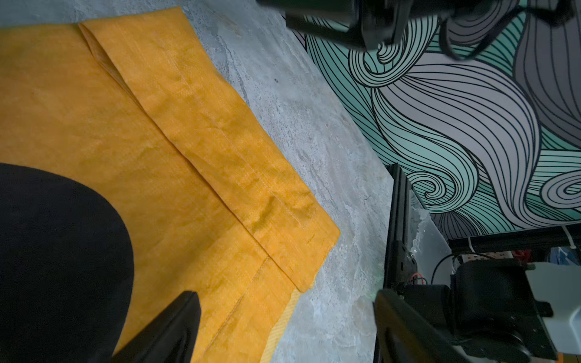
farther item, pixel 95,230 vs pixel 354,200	pixel 354,200
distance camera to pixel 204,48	225 mm
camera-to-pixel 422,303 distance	279 mm
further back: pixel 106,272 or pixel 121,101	pixel 121,101
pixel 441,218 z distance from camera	548 mm
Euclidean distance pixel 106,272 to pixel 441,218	677 mm
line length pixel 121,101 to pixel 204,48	112 mm
